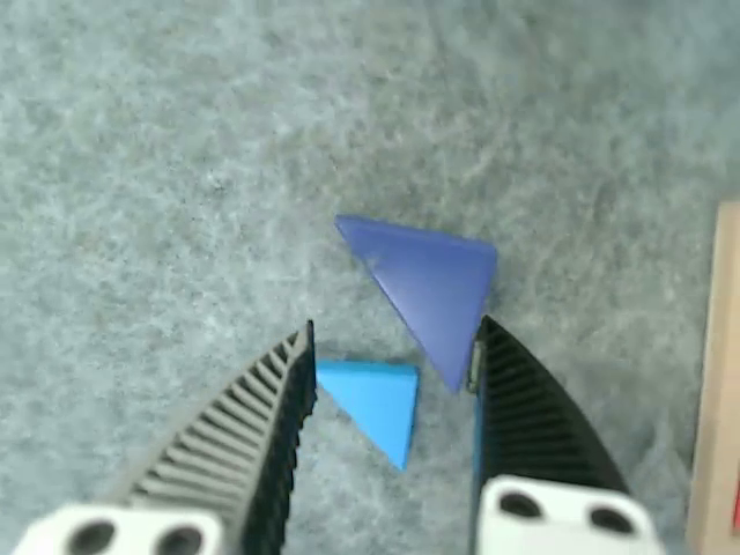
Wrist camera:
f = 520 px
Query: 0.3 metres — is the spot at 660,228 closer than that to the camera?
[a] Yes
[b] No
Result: [a]
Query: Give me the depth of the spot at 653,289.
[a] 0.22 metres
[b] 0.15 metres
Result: [b]
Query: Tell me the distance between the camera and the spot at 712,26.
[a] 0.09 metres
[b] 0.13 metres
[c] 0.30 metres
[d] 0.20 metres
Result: [b]
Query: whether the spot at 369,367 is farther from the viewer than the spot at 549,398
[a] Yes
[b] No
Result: [a]
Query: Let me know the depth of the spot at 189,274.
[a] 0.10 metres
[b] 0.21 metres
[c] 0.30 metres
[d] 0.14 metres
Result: [d]
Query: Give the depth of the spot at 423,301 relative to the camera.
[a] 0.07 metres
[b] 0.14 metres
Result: [b]
